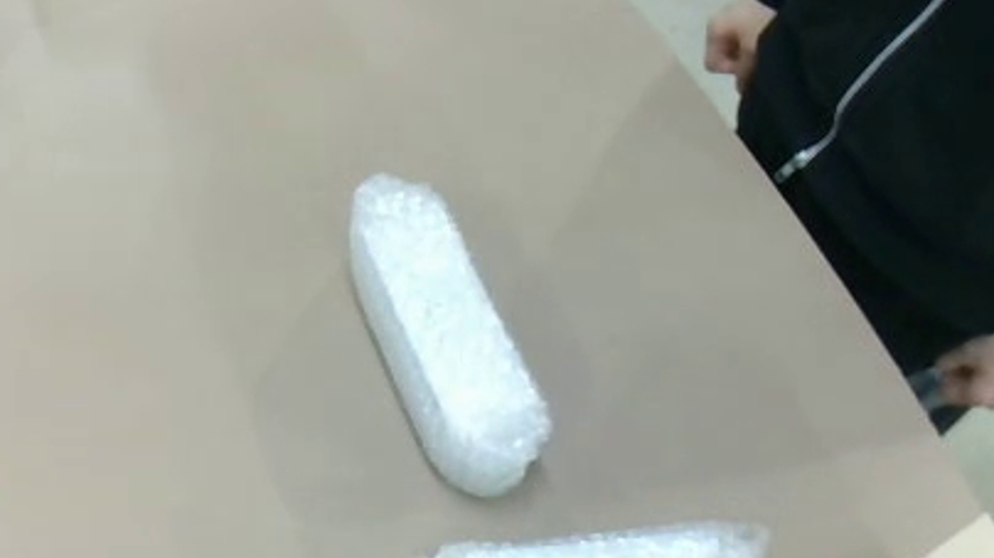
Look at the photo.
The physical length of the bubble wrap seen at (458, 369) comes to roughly 178 mm.
